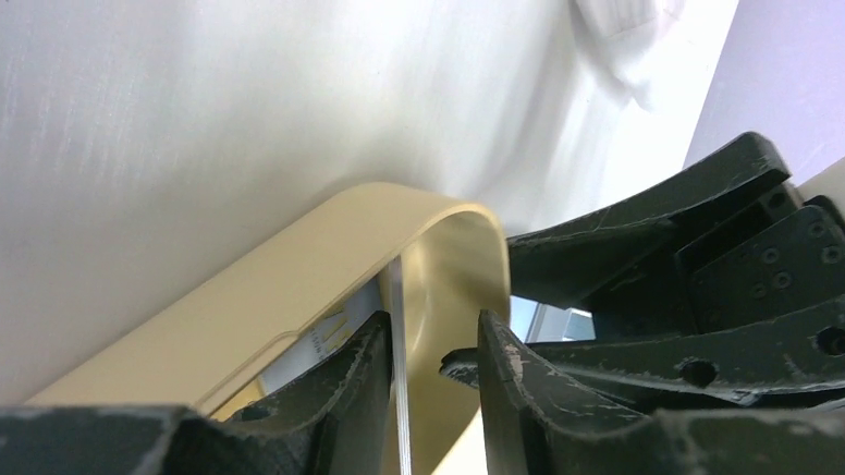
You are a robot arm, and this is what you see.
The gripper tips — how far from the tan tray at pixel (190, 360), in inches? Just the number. 2.8
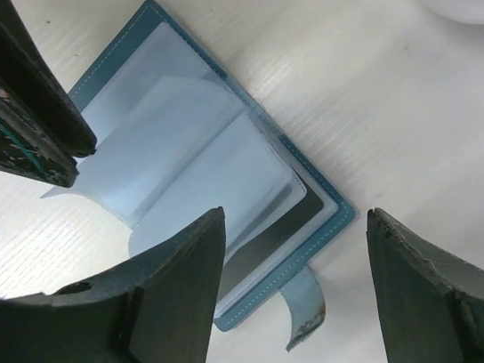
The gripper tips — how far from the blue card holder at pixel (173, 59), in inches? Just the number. 4.5
